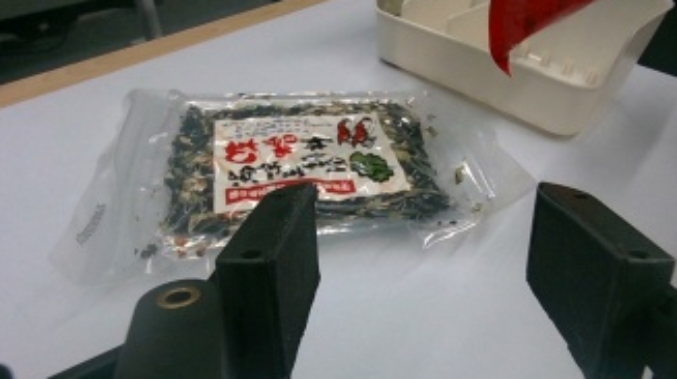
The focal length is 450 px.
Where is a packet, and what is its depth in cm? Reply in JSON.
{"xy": [408, 168], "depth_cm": 30.2}
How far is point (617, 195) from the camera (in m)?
0.34
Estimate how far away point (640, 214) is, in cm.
32.2
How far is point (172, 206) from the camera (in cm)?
25.8
